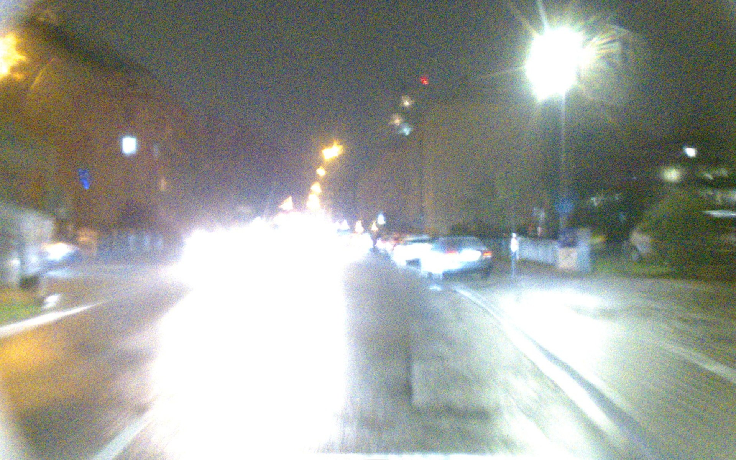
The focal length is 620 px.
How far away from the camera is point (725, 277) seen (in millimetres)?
20303

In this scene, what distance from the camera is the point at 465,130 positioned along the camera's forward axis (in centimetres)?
6852

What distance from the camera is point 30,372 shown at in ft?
23.2

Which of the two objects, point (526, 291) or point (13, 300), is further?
point (526, 291)

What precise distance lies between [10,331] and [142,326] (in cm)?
198

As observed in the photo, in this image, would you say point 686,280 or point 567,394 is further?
point 686,280

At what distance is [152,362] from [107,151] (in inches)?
2253

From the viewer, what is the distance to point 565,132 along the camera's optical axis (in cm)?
2509

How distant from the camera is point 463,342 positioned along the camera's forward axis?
8701mm

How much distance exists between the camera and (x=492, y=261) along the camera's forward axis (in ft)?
70.5

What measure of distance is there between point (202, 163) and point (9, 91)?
1667cm

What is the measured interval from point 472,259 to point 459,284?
0.94 m

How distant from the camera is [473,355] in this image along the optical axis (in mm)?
7856

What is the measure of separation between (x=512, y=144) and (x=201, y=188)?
116 ft

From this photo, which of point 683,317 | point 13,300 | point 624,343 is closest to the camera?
point 624,343

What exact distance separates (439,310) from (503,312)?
1403 mm

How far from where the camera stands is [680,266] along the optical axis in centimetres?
2084

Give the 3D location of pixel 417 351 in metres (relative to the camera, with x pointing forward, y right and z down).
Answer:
(8.24, 0.58, 1.59)

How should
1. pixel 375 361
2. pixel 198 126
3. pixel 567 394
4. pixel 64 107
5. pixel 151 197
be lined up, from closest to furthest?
1. pixel 567 394
2. pixel 375 361
3. pixel 198 126
4. pixel 64 107
5. pixel 151 197

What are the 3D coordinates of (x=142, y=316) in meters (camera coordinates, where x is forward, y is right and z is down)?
(11.73, -4.38, 1.62)

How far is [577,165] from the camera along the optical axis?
81.7 ft

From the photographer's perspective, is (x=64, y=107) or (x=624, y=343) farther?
(x=64, y=107)

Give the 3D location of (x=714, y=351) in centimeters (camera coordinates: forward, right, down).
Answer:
(818, 451, 157)
